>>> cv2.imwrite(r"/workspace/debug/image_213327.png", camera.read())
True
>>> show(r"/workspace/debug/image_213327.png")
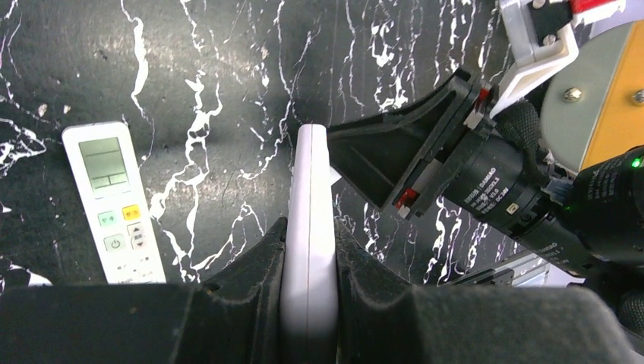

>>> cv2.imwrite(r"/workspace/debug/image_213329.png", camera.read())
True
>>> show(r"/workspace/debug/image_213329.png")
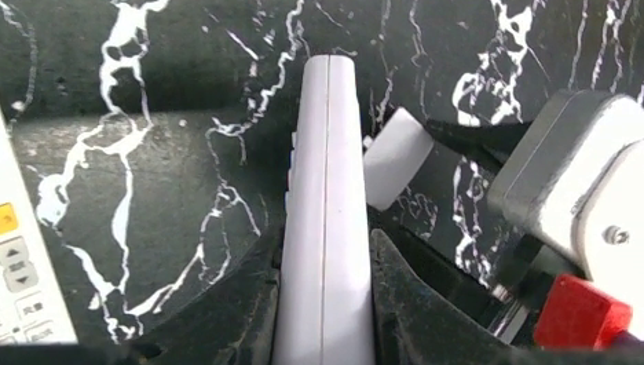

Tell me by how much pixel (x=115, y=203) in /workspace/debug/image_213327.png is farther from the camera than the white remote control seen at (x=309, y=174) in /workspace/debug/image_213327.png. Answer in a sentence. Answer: It's 7.5 cm farther away.
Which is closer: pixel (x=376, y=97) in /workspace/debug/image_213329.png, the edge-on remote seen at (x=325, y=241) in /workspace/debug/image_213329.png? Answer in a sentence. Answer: The edge-on remote seen at (x=325, y=241) in /workspace/debug/image_213329.png is in front.
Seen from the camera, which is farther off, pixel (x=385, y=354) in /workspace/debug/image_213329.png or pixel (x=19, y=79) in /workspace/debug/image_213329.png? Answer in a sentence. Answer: I'd go with pixel (x=19, y=79) in /workspace/debug/image_213329.png.
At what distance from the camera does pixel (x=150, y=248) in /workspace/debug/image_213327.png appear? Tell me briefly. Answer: Around 23.3 cm.
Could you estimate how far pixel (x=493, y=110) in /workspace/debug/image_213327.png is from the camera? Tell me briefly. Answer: 18.7 cm or so.
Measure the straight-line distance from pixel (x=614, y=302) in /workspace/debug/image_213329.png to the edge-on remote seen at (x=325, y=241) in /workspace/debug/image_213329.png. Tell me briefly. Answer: Estimated: 7.4 cm.
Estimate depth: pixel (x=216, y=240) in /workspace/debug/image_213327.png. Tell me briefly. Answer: Estimated at 28.2 cm.
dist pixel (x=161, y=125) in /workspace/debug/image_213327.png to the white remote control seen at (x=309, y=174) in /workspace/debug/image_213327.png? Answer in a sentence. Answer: My estimate is 15.1 cm.
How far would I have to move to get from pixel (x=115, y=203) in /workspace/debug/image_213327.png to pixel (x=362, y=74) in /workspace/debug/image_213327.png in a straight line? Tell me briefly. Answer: About 24.5 cm, straight-line.
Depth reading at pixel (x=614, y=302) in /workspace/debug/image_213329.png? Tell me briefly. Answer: Approximately 13.6 cm.
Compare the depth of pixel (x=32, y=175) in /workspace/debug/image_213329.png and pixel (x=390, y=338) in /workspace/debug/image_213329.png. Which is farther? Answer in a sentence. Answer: Pixel (x=32, y=175) in /workspace/debug/image_213329.png is farther.
